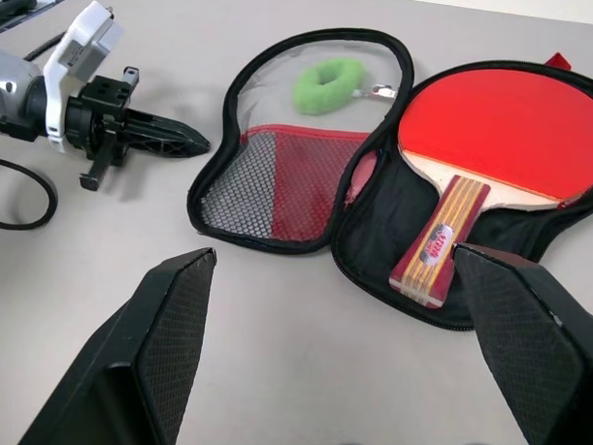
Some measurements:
depth offset point x=98, y=271 relative to point x=584, y=374 (meters): 0.21
point x=220, y=130 to point x=568, y=248 depth separation (meters): 0.11
depth of point x=177, y=173 (meters): 0.33
measured distance point x=177, y=173 to point x=124, y=411 (meters): 0.28
sensor-to-point x=124, y=411 distance (meters): 0.06
measured depth of point x=10, y=388 (meters): 0.23
d(point x=220, y=130, point x=98, y=271) (meters): 0.16
